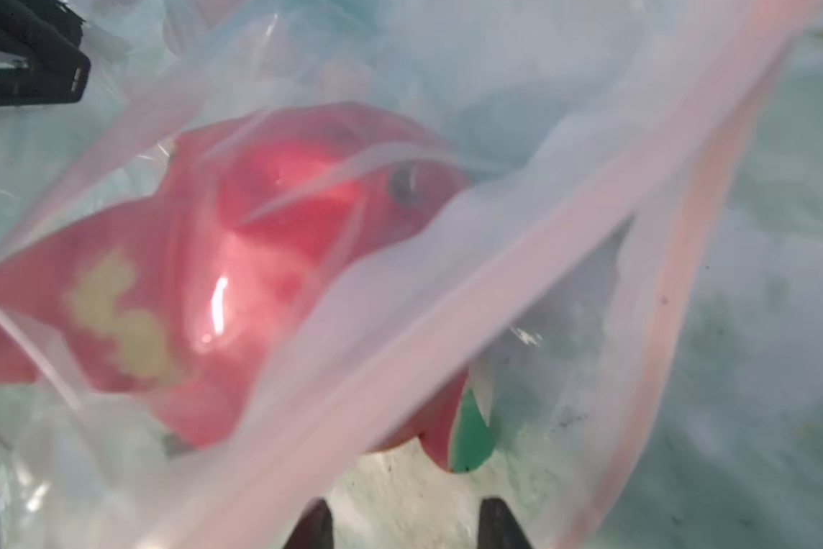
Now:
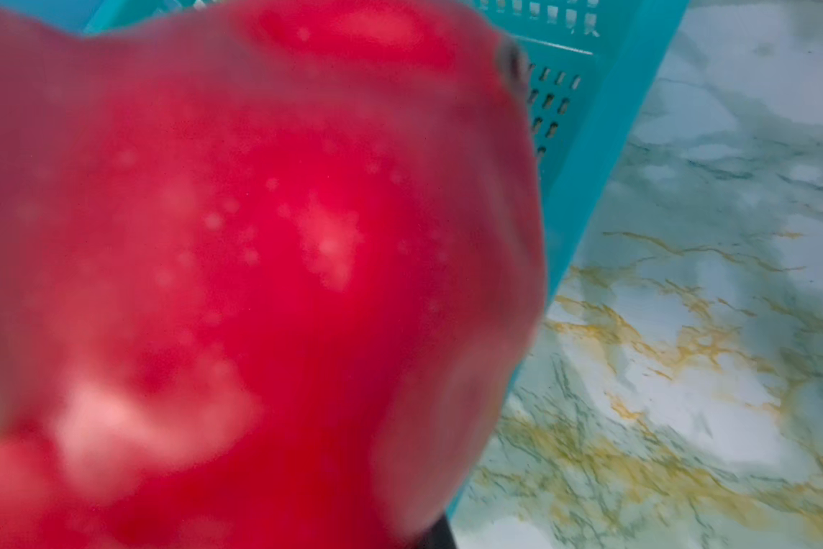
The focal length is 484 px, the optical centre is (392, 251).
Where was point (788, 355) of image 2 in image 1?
out of view
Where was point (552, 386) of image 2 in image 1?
out of view
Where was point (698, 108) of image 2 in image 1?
out of view
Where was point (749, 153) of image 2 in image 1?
out of view
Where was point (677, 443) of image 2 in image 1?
out of view
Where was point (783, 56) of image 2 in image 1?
out of view
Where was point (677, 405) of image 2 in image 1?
out of view
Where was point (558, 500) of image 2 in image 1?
out of view
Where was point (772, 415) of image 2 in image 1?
out of view
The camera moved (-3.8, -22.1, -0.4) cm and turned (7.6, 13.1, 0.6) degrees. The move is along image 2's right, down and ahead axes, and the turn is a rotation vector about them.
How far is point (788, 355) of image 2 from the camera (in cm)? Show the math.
In image 1: out of view, so can't triangulate
Estimated depth: about 20.2 cm
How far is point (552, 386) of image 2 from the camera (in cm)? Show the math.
In image 1: out of view, so can't triangulate
Estimated depth: about 22.4 cm
